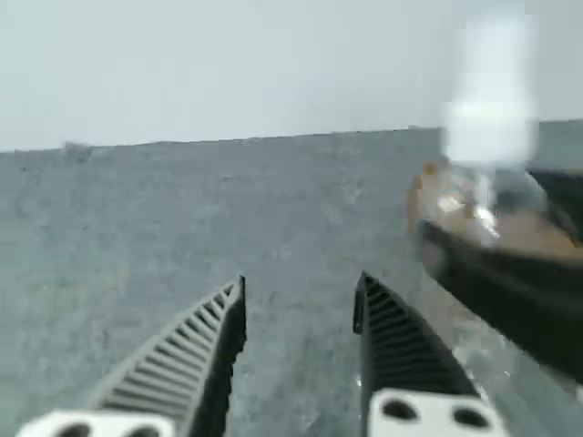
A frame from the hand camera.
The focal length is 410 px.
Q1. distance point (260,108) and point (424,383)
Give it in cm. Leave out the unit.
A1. 50.1

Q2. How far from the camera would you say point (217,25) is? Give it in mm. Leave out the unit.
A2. 465

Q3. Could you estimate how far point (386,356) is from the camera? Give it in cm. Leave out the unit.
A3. 9.0

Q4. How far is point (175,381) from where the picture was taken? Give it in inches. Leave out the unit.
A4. 3.3

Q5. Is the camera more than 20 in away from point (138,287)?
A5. no

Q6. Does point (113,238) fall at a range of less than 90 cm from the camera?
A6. yes

